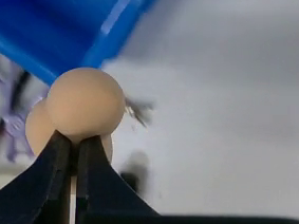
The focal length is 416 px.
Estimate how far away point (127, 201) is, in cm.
8.2
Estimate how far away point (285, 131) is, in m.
0.296
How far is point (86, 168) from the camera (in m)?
0.103
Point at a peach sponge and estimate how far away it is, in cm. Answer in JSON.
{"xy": [86, 98], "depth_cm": 12.9}
